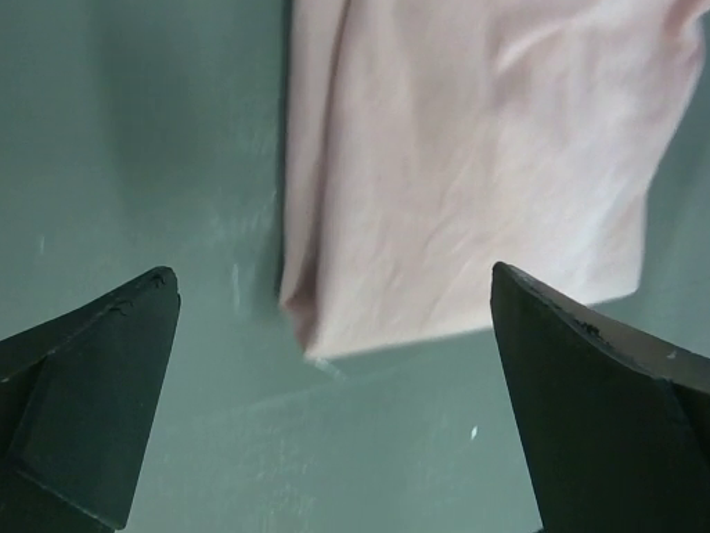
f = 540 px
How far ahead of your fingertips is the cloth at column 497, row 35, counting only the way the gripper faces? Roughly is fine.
About 4 in

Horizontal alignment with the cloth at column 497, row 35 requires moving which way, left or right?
Right

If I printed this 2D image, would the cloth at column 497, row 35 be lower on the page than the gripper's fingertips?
No

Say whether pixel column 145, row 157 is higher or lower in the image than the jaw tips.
Higher

